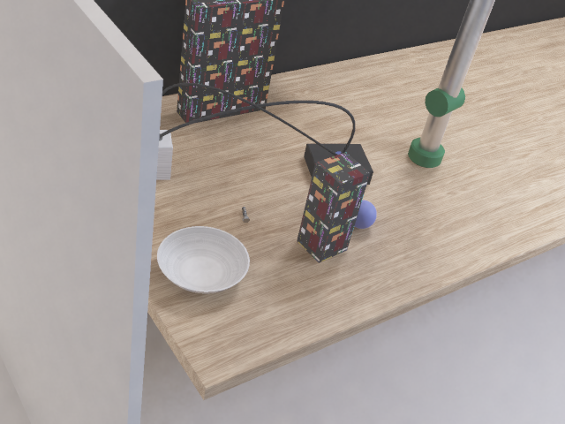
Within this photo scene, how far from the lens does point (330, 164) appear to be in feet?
4.28

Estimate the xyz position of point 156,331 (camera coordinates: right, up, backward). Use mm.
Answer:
(-347, -330, -2065)

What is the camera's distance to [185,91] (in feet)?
5.31

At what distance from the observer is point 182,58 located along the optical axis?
1.59 metres

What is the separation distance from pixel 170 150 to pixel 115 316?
1.787ft

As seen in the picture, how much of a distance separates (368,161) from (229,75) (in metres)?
0.36

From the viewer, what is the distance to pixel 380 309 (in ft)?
4.35

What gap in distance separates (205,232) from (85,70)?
1.888 feet

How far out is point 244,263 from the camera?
4.316 feet

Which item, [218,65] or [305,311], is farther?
[218,65]

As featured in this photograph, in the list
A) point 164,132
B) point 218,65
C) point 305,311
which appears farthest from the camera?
point 218,65

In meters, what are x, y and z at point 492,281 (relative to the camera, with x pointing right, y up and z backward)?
(0.684, -0.226, -2.443)

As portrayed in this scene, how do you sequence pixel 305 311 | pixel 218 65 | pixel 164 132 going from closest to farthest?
1. pixel 305 311
2. pixel 164 132
3. pixel 218 65

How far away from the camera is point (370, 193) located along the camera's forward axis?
1.57 meters

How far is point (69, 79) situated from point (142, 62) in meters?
0.19

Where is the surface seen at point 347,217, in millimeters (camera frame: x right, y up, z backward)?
(117, -10, -1353)

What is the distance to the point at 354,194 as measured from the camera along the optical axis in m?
1.32

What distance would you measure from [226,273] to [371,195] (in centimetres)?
40.2

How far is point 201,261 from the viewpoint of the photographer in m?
1.34

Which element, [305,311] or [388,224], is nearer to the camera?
[305,311]

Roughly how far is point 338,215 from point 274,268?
152 millimetres

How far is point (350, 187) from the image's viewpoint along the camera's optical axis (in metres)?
1.30
